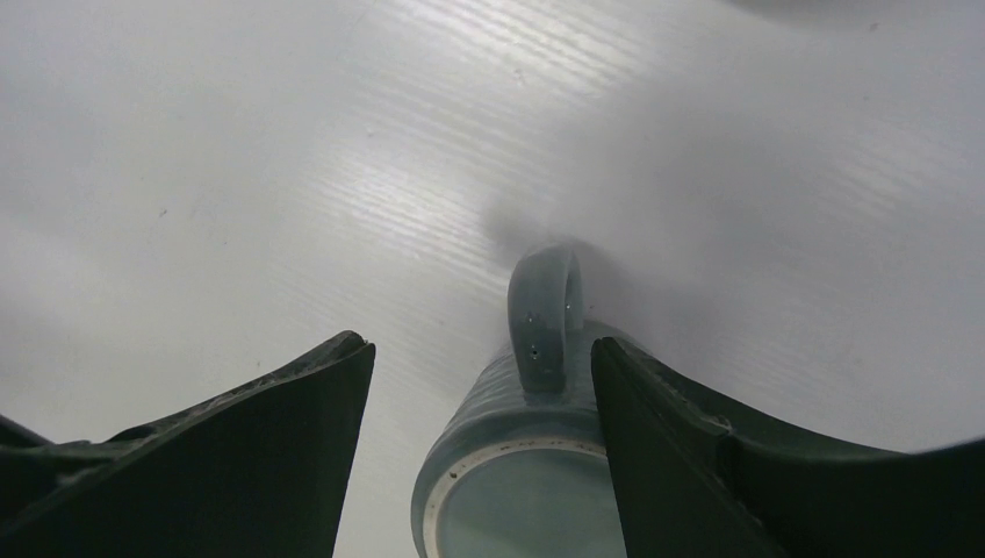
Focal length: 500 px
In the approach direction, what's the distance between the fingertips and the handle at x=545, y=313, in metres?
0.008 m.
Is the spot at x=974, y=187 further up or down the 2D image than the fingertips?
Up.
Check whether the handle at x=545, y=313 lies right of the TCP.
Yep.
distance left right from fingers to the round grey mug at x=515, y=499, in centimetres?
Right: 1.1 cm.
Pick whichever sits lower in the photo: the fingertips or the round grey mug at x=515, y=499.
The round grey mug at x=515, y=499.
